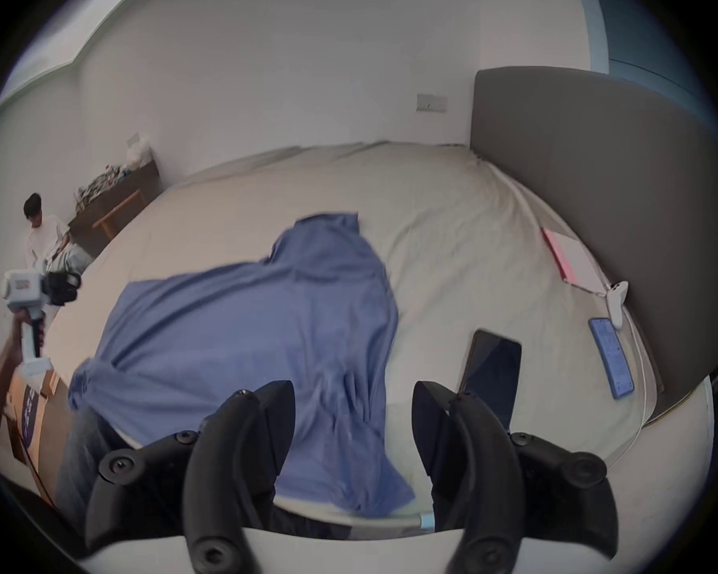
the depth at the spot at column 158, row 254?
50.5 centimetres
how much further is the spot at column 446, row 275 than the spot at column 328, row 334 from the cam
7.2 centimetres
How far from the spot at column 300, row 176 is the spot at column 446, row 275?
66.9 centimetres
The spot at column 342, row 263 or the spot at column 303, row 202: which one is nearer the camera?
The spot at column 342, row 263
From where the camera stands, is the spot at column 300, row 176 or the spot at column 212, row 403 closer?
The spot at column 212, row 403
